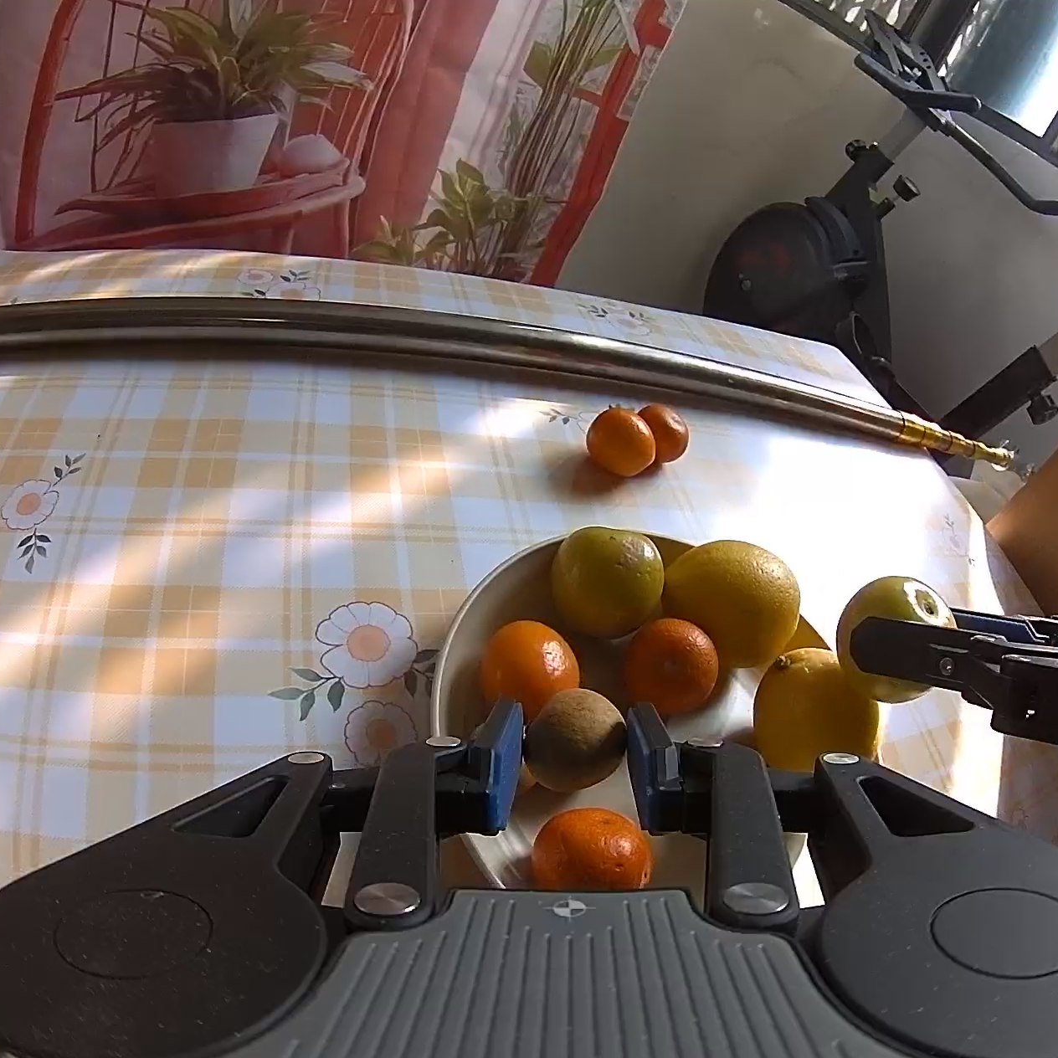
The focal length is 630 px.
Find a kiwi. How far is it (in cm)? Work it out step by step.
Location: (575, 738)
Edge pixels: (536, 780), (612, 704)
Span in the image = √((612 − 536)² + (780 − 704)²) = 107 px
Actual span ≈ 2.6 cm
Depth = focal length × actual span ÷ span in the image = 630 × 2.6 ÷ 107 = 15.3 cm
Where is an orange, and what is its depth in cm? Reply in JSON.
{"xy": [584, 848], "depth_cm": 17.5}
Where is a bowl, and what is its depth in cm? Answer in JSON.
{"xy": [515, 591], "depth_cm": 24.8}
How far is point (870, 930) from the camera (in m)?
0.051
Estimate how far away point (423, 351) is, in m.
0.351
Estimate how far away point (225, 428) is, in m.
0.274
